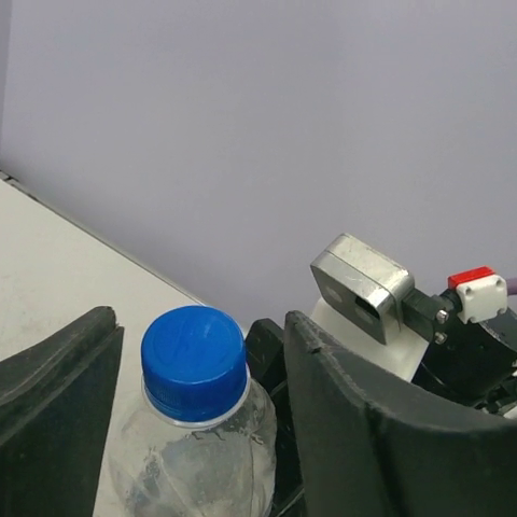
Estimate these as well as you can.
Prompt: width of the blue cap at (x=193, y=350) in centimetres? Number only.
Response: 2.8

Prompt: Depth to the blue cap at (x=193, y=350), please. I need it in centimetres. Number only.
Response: 12.9

